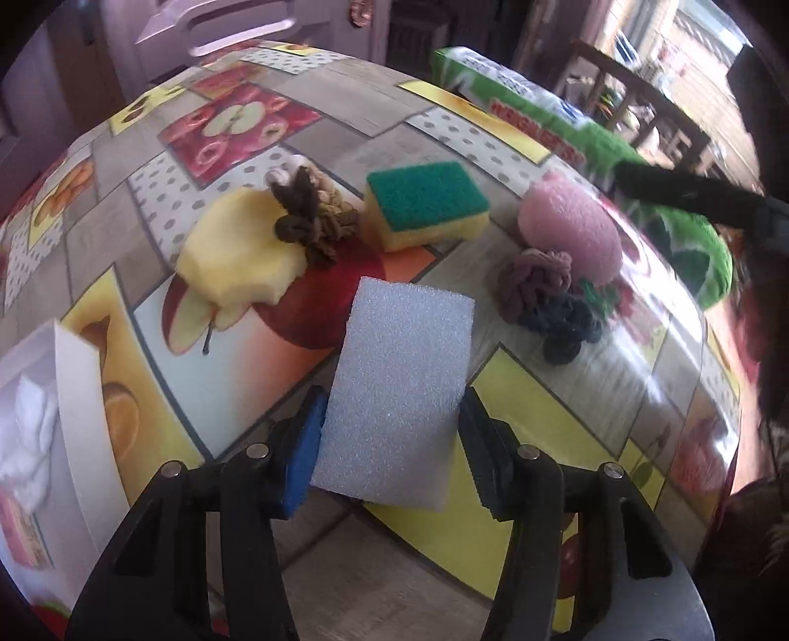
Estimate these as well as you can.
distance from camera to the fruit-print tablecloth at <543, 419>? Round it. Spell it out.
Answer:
thirteen centimetres
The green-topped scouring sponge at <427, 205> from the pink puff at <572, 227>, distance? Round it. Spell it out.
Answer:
eight centimetres
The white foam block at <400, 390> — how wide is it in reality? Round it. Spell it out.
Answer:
five centimetres
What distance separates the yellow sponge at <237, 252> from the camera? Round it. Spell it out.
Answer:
twelve centimetres
